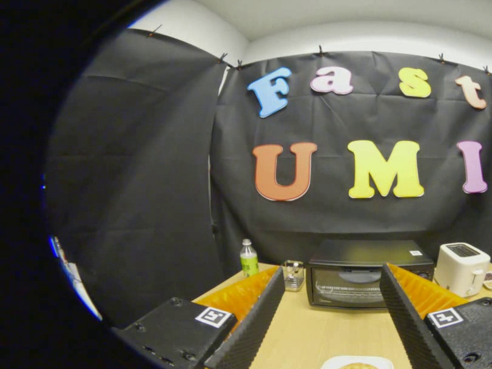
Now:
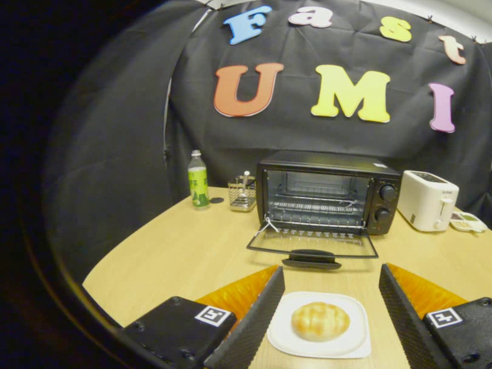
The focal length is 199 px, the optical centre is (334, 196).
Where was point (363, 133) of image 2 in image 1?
[400, 210]
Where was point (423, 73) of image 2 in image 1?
[450, 131]
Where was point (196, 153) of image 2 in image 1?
[247, 243]
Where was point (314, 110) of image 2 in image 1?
[351, 192]
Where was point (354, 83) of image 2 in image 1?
[386, 158]
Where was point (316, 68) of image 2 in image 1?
[348, 146]
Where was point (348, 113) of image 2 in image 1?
[384, 192]
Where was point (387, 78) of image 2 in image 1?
[416, 147]
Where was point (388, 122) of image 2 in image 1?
[423, 195]
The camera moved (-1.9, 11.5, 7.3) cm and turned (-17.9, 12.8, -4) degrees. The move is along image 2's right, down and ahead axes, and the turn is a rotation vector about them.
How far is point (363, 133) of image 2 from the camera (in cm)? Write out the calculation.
In image 1: (400, 210)
Lens distortion: too large to triangulate
Estimated depth ≈ 79.6 cm
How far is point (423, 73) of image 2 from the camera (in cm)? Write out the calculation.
In image 1: (450, 131)
Lens distortion: too large to triangulate
Estimated depth ≈ 74.7 cm
